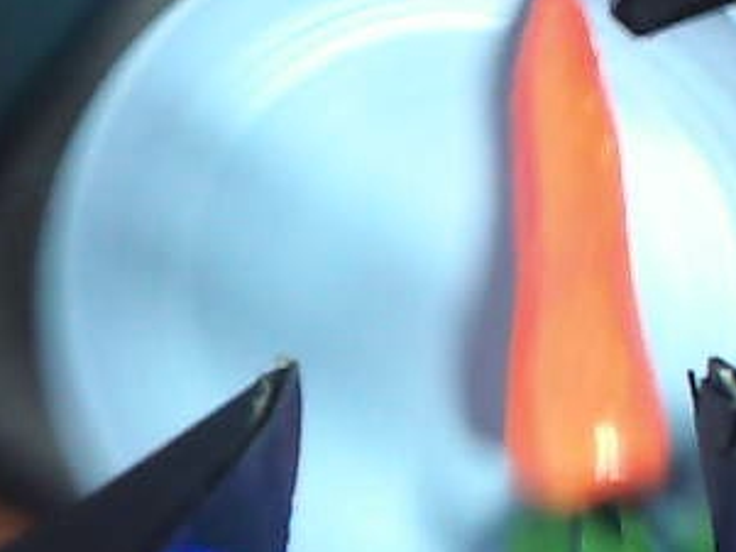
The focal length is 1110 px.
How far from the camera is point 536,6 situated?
0.33 meters

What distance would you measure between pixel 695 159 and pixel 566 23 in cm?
5.7

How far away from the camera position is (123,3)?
34.0 cm

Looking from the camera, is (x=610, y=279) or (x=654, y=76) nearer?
(x=610, y=279)

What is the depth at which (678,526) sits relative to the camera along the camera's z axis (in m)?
0.28

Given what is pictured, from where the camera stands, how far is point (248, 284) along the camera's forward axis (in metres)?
0.31

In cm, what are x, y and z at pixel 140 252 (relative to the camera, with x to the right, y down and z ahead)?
(-6.0, -0.7, 30.7)

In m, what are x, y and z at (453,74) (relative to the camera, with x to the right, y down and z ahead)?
(0.025, -0.061, 0.330)

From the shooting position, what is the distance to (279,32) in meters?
0.33

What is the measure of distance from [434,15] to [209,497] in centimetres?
25.5

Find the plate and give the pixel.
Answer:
(262,199)

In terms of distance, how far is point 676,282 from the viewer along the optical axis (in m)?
0.32

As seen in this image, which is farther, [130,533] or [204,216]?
[204,216]

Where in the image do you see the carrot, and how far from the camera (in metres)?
(575, 269), 0.289 metres

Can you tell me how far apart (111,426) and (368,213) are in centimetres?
8.8

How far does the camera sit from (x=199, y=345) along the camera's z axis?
30.6cm

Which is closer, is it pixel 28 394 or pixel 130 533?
pixel 130 533

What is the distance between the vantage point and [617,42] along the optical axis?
328mm

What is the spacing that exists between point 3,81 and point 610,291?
182 millimetres
